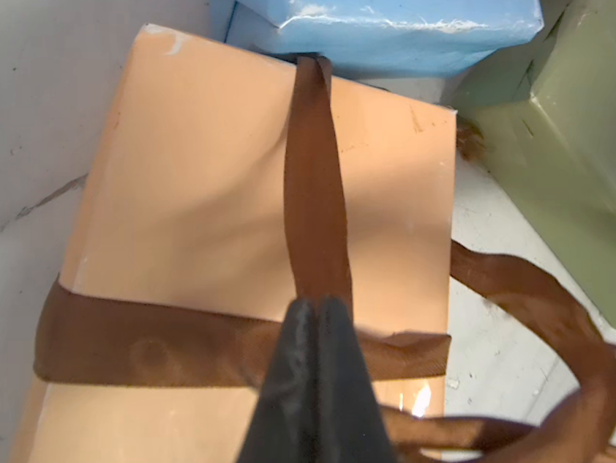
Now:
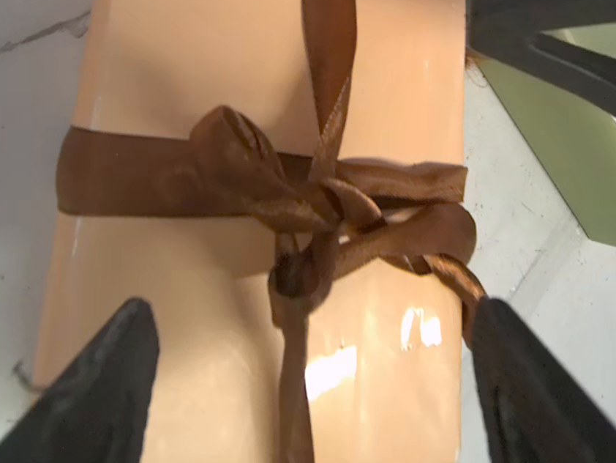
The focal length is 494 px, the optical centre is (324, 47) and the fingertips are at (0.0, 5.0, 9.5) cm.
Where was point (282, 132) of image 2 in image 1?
[260, 297]
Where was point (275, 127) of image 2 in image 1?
[253, 292]
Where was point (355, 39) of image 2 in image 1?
[340, 200]
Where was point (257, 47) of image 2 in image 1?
[243, 212]
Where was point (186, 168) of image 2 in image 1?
[158, 337]
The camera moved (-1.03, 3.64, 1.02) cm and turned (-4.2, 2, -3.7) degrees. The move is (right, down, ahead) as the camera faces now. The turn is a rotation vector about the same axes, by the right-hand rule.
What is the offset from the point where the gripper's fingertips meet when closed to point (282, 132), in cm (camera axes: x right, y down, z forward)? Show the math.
Same point in image 1: (260, 297)
Lens distortion: small, but non-square pixels can throw off triangulation
Depth by eye ≈ 14.8 cm
Right of the camera ≈ -1.3 cm
Down from the camera ≈ 2.4 cm
From the fingertips = (right, down, depth) − fingertips = (-1.3, 2.4, 14.8) − (0.0, 5.0, 9.5) = (-1.3, -2.6, 5.3) cm
Between the fingers? no
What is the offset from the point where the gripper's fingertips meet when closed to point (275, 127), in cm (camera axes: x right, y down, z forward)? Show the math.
Same point in image 1: (253, 292)
Lens distortion: small, but non-square pixels can throw off triangulation
Depth by eye ≈ 14.7 cm
Right of the camera ≈ -1.4 cm
Down from the camera ≈ 2.2 cm
From the fingertips = (right, down, depth) − fingertips = (-1.4, 2.2, 14.7) − (0.0, 5.0, 9.5) = (-1.4, -2.8, 5.2) cm
Between the fingers? no
